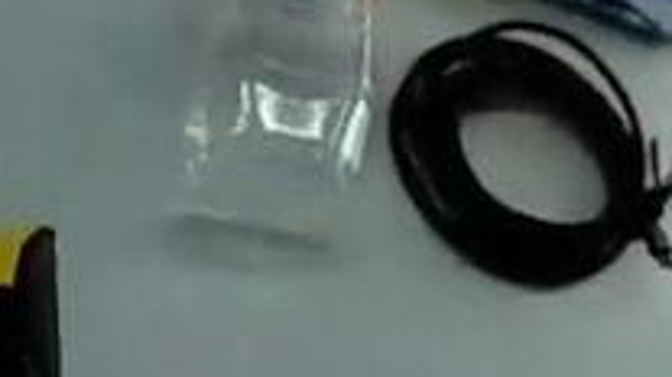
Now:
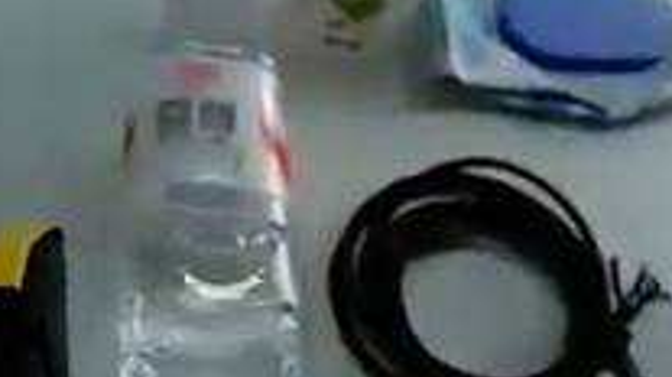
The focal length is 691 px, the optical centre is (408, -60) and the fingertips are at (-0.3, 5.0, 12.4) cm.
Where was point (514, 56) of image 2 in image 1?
out of view
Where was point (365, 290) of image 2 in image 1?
[423, 120]
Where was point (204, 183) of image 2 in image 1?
out of view
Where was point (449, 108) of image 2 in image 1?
out of view
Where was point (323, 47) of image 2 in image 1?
out of view
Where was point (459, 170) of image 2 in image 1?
[524, 37]
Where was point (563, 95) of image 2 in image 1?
[622, 3]
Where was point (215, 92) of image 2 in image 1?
out of view
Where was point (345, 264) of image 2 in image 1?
[408, 97]
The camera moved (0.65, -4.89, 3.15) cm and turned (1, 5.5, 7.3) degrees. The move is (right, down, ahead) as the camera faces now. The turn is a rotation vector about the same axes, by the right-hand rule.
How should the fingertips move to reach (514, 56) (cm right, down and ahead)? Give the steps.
Match in image 1: out of view, so can't triangulate
Estimated depth ≈ 33.1 cm
Right of the camera ≈ 5.2 cm
Down from the camera ≈ 5.7 cm
Offset = (right, down, depth) - fingertips = (5.2, 5.7, 33.1) - (-0.3, 5.0, 12.4) = (5.5, 0.7, 20.7) cm
If I closed now, would that point be between the fingertips? no
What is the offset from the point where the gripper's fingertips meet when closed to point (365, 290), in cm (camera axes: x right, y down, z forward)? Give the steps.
Match in image 1: (423, 120)
Lens distortion: too large to triangulate
Estimated depth ≈ 20.9 cm
Right of the camera ≈ -1.4 cm
Down from the camera ≈ 11.7 cm
Offset = (right, down, depth) - fingertips = (-1.4, 11.7, 20.9) - (-0.3, 5.0, 12.4) = (-1.1, 6.7, 8.5) cm
If I closed now, would that point be between the fingertips? no
